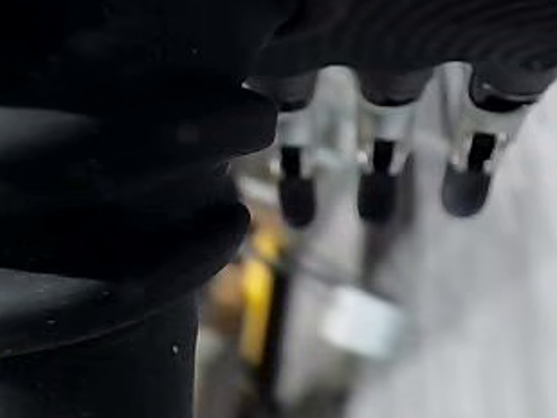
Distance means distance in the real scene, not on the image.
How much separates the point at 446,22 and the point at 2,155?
7.2 cm

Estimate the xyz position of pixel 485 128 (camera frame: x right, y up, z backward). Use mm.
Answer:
(55, 21, -147)

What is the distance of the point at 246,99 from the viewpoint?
0.070 m

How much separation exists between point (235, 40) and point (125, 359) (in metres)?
0.042

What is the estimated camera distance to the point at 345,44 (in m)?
0.099

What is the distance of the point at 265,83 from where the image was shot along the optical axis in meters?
0.119

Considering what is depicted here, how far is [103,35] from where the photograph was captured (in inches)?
2.21

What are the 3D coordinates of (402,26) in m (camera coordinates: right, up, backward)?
(0.021, 0.030, -0.094)

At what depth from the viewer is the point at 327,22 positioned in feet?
0.250

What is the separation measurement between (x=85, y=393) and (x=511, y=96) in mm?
110

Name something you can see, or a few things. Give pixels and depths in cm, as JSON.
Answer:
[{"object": "dark ribbed cover", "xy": [100, 47], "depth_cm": 5.7}]

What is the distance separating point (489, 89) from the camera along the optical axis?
0.411 ft

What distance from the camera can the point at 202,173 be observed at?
0.070 metres

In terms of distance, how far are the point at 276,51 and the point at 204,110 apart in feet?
0.128

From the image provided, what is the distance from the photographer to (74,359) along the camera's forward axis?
6.8cm
